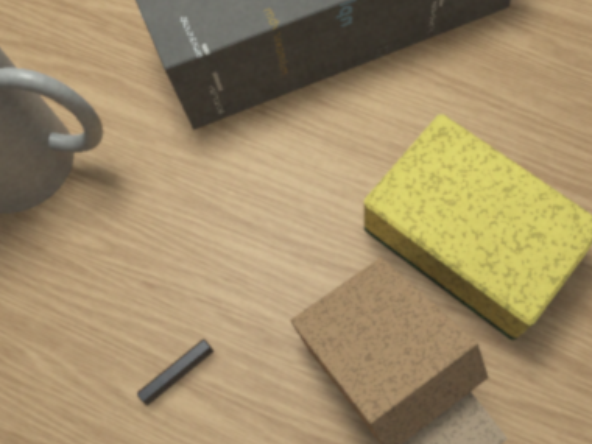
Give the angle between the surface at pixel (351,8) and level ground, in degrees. roughly 89°
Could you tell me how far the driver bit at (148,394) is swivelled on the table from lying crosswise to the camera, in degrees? roughly 39°
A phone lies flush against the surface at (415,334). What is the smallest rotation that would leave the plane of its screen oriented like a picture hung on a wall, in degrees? roughly 58°
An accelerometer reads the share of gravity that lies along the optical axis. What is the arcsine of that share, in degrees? roughly 66°
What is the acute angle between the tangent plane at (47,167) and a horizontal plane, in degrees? roughly 90°
